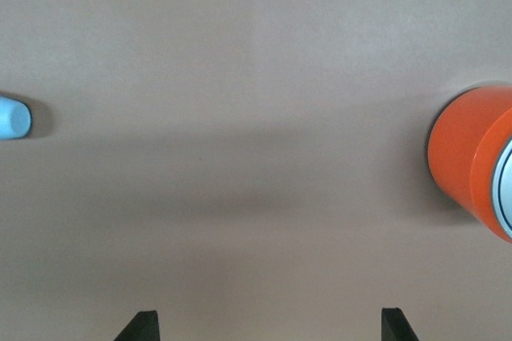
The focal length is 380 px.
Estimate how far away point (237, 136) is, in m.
0.586
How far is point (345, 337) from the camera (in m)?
0.671
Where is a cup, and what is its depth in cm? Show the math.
Pixel: (2, 117)
Opposite edges: (7, 97), (7, 139)
Size in the image = 139 - 97 = 42 px
Actual size ~ 6.3 cm
Distance from the camera = focal length * actual size / size in the image = 380 * 6.3 / 42 = 57.0 cm
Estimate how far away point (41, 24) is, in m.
0.558
